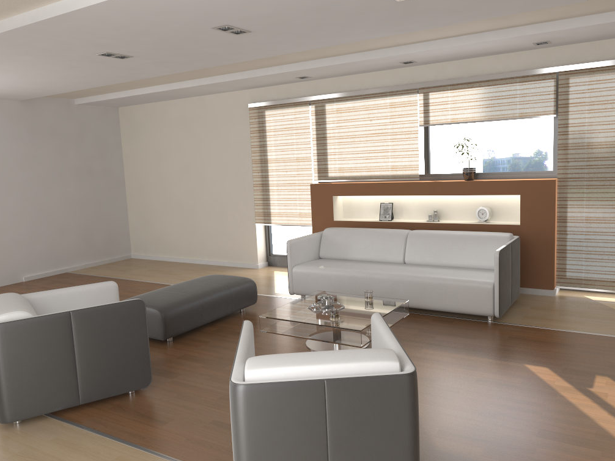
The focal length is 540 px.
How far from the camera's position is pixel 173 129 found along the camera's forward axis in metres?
8.28

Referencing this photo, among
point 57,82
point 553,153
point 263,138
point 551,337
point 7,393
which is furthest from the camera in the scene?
point 263,138

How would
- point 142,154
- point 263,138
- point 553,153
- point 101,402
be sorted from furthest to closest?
1. point 142,154
2. point 263,138
3. point 553,153
4. point 101,402

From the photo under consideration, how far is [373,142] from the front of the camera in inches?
257

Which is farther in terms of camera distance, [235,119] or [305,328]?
[235,119]

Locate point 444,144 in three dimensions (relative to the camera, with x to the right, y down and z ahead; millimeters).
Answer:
(1606, -1009, 6348)

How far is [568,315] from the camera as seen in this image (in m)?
4.93

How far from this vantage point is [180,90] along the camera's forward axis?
7194 millimetres

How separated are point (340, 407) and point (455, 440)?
108cm

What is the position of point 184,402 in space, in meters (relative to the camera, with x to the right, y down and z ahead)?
(-0.79, 1.11, 3.48)

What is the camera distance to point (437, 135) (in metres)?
6.38

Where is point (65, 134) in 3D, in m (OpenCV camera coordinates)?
(-3.61, -1.44, 8.10)

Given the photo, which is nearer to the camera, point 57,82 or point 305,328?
point 305,328

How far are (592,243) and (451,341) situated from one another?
2120mm

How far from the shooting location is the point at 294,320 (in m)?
4.15

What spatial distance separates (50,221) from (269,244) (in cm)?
323

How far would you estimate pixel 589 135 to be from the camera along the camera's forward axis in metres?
5.31

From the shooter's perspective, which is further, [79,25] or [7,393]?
[79,25]

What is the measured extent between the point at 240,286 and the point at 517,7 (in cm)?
340

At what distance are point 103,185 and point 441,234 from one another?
5.63 metres

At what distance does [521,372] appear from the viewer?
146 inches

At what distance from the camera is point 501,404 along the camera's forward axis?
128 inches

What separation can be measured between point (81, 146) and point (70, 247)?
156cm
